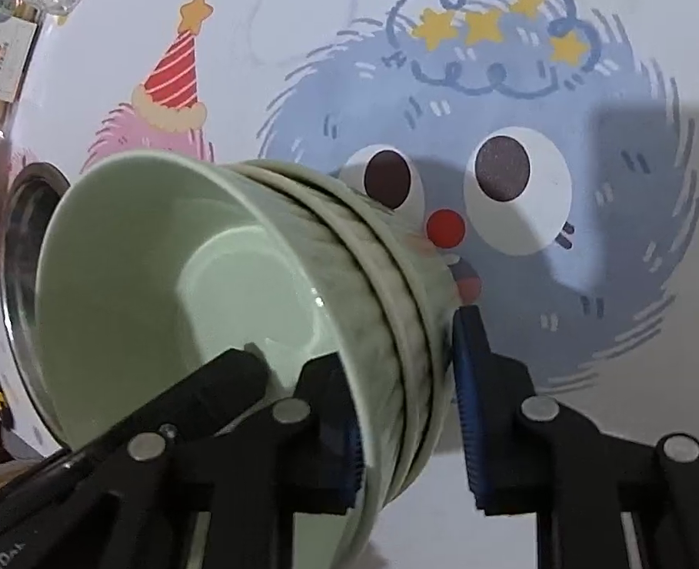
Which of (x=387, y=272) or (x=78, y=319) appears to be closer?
(x=387, y=272)

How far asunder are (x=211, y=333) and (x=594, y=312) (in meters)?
0.131

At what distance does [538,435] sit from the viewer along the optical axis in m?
0.074

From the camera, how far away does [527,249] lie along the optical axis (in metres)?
0.156

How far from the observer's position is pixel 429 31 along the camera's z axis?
0.525 ft

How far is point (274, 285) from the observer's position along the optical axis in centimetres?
14.3

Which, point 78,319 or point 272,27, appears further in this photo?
point 272,27

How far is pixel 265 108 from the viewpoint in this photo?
20.5cm

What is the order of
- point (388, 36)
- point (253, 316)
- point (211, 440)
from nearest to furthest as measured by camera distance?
point (211, 440), point (253, 316), point (388, 36)

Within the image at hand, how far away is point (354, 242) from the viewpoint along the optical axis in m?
0.102

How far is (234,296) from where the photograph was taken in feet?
0.493

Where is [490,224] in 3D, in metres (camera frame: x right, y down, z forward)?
(0.050, -0.021, 0.162)

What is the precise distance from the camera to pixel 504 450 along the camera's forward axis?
0.076 metres

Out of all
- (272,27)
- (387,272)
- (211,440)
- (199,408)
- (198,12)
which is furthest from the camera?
(198,12)

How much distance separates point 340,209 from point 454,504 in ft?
0.483

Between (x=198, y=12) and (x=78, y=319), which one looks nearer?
(x=78, y=319)

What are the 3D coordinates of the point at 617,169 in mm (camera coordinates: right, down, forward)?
(89, -36, 136)

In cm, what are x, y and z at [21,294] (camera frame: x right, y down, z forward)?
(-25.3, 2.0, 30.0)

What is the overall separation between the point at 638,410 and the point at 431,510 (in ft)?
0.330

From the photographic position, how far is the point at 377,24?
6.71 inches

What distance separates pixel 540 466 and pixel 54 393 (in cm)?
13.9

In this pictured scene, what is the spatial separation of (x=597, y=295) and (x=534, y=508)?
0.326 ft

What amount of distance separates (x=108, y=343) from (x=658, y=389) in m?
0.189
